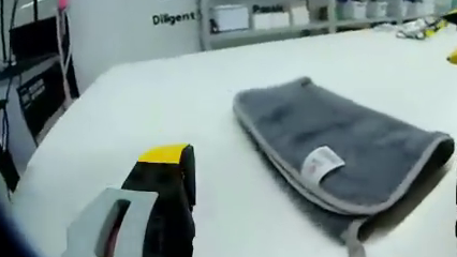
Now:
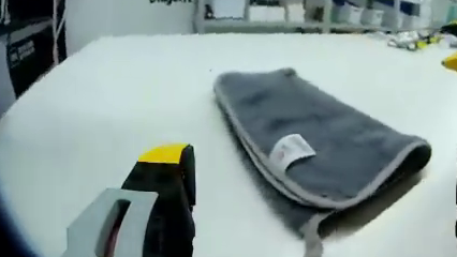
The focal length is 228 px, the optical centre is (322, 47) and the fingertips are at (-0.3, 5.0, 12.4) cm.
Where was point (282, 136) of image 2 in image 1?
[311, 150]
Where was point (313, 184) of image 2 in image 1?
[347, 193]
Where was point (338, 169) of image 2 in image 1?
[367, 175]
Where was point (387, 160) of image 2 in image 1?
[413, 160]
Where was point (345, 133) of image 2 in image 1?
[369, 137]
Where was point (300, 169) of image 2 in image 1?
[333, 180]
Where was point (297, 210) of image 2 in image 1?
[334, 218]
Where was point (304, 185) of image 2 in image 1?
[338, 196]
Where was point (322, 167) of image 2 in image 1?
[352, 175]
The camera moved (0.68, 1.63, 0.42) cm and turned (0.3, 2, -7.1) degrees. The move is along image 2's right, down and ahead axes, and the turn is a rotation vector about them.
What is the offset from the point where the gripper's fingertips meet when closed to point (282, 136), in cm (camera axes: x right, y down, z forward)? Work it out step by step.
Match in image 1: (311, 150)
Lens distortion: too large to triangulate
Estimated depth ~ 24.2 cm
Right of the camera ~ -4.6 cm
Down from the camera ~ 10.1 cm
From the fingertips = (right, down, depth) - fingertips = (-4.6, 10.1, 24.2) - (-0.3, 5.0, 12.4) = (-4.3, 5.1, 11.8) cm
Between the fingers? no
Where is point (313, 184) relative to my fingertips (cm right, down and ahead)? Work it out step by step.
Match in image 1: (347, 193)
Lens distortion: too large to triangulate
Estimated depth ~ 16.5 cm
Right of the camera ~ -0.7 cm
Down from the camera ~ 11.4 cm
From the fingertips = (right, down, depth) - fingertips = (-0.7, 11.4, 16.5) - (-0.3, 5.0, 12.4) = (-0.4, 6.4, 4.1) cm
Between the fingers? no
